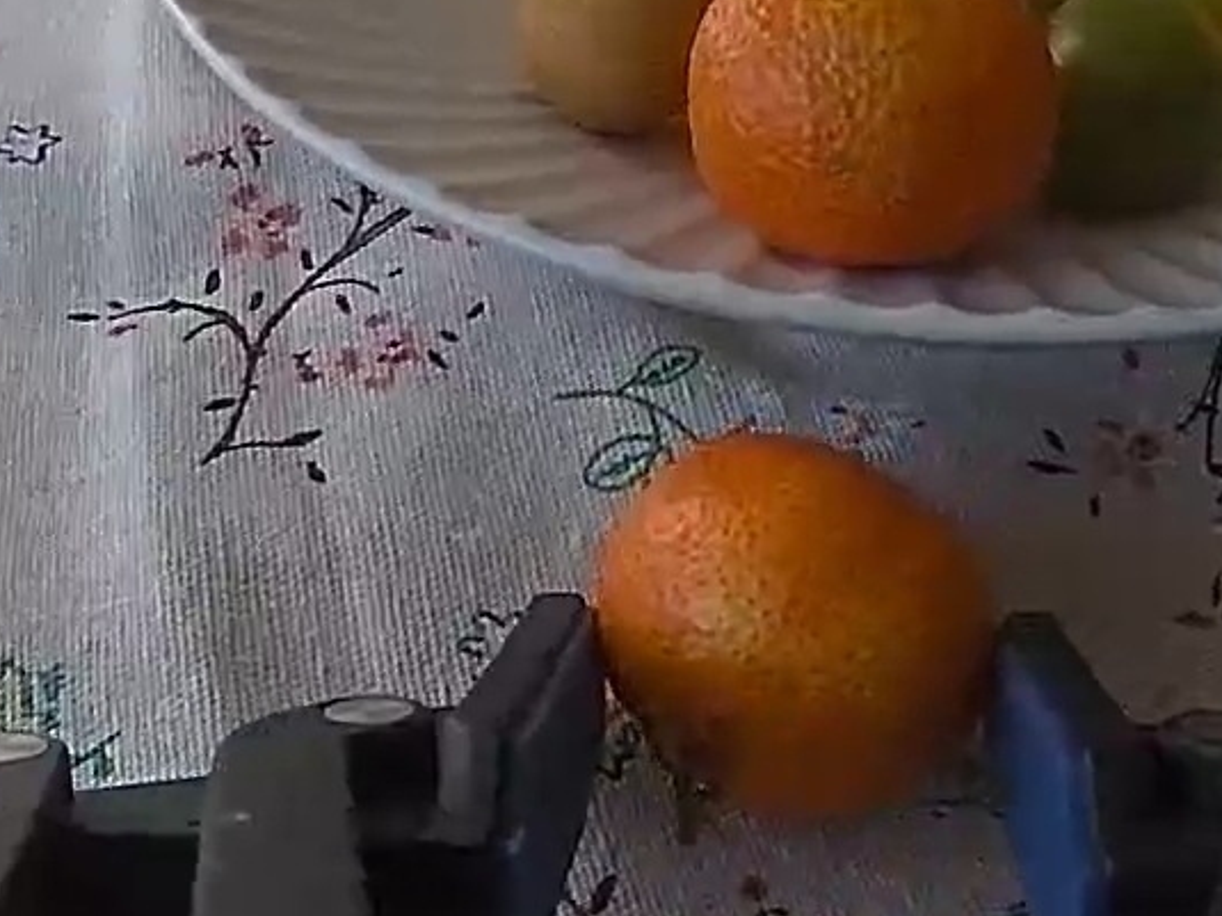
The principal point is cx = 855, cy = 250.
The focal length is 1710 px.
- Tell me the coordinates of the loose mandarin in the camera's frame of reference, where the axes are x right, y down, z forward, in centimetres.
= [0.1, 3.0, 13.6]
